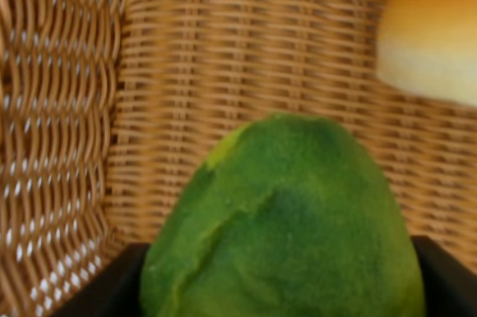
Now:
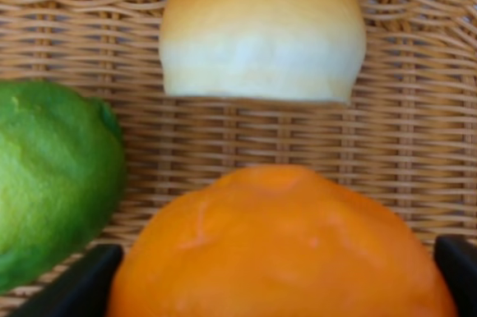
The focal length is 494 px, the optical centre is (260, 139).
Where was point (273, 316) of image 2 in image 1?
out of view
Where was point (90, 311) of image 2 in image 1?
on the gripper
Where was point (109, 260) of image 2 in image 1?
on the gripper
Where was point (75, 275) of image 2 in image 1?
on the gripper
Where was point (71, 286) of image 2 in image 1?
on the gripper
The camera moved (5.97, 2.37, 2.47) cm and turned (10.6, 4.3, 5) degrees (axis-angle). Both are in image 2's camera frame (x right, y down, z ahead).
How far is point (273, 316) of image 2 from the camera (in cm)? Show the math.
Match in image 1: out of view, so can't triangulate
Estimated depth ≈ 8.0 cm
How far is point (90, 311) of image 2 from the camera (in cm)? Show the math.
Match in image 1: it moves with the camera, so can't triangulate
Estimated depth ≈ 9.8 cm
